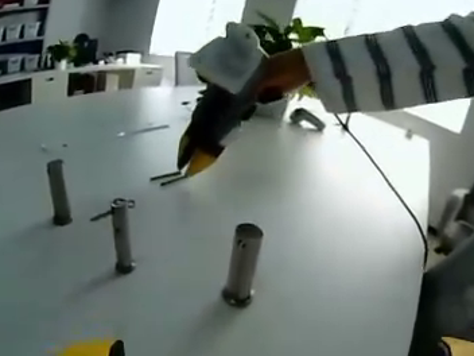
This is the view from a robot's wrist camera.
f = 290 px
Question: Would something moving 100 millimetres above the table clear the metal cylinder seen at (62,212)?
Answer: Yes

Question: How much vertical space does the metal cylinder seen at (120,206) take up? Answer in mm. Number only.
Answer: 64

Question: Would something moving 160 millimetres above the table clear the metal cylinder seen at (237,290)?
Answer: Yes

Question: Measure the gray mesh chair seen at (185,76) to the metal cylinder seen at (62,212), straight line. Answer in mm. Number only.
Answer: 1599

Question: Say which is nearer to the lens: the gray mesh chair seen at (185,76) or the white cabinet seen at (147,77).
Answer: gray mesh chair

